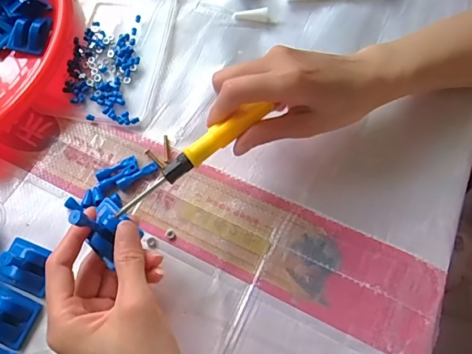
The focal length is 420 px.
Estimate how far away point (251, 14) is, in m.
0.43
